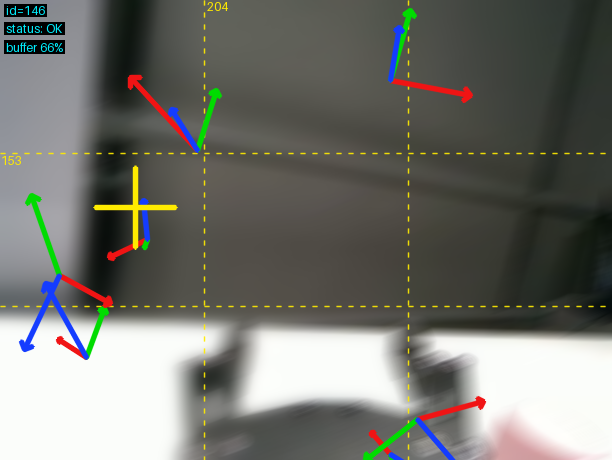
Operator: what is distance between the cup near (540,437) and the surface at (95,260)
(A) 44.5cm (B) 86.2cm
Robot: (B)
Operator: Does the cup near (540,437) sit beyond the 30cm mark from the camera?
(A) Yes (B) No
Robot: (B)
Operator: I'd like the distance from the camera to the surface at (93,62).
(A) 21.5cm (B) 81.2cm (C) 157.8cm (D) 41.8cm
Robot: (D)
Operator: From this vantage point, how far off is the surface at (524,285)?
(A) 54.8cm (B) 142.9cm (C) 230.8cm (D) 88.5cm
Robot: (B)
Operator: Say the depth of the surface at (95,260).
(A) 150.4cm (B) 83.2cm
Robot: (B)
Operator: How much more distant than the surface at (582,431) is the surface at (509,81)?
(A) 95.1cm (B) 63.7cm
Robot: (A)
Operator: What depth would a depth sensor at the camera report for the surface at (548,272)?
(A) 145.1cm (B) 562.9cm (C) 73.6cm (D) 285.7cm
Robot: (A)
